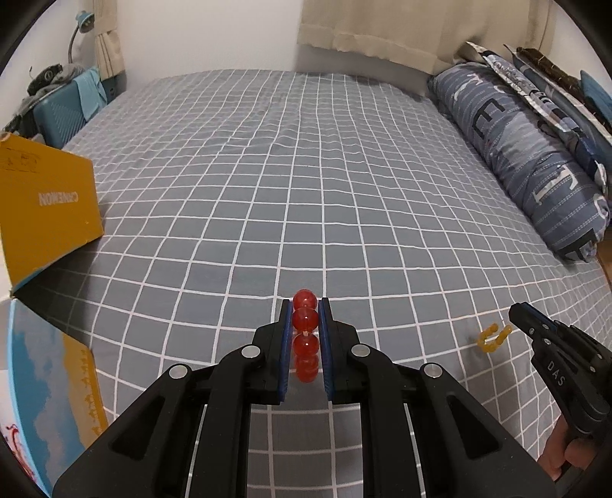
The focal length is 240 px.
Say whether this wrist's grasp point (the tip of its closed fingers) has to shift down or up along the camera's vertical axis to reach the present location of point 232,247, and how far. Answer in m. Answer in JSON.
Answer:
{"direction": "up", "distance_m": 0.039}

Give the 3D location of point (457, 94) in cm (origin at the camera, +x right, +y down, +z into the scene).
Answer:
(57.1, -58.0, 58.6)

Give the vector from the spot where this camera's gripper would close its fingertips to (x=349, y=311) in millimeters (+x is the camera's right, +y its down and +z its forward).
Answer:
(46, 26, 98)

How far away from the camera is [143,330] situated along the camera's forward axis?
0.184m

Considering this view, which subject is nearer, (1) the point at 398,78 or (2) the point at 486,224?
(2) the point at 486,224

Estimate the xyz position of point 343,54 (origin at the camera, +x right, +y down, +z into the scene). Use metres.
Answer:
(0.161, -0.803, 0.700)

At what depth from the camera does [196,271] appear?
0.784 feet

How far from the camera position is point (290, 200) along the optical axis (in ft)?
1.095

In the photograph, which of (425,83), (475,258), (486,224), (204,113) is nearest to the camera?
(475,258)

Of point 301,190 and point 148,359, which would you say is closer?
point 148,359

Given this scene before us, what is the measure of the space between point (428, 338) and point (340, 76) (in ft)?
3.155

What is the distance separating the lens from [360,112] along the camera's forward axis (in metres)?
0.622

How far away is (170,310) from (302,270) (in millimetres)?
148

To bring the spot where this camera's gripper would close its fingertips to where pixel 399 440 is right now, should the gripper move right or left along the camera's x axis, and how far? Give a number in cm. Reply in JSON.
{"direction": "right", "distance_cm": 2.2}

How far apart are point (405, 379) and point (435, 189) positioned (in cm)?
46.0

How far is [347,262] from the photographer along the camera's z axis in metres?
0.270

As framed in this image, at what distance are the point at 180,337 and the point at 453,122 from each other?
3.458 feet

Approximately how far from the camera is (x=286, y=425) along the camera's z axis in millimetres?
152

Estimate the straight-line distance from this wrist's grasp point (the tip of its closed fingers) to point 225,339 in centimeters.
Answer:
10.7

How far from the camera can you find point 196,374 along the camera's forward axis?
0.210 ft

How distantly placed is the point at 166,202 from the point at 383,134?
1.802 feet

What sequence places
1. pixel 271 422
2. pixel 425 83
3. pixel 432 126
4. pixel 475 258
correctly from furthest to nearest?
pixel 425 83, pixel 432 126, pixel 475 258, pixel 271 422

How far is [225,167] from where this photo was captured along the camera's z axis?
1.247 ft

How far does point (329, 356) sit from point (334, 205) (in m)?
0.284

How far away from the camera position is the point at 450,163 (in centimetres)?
51.7

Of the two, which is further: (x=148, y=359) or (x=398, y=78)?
(x=398, y=78)

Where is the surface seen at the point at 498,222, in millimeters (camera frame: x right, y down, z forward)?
(416, -62, 374)
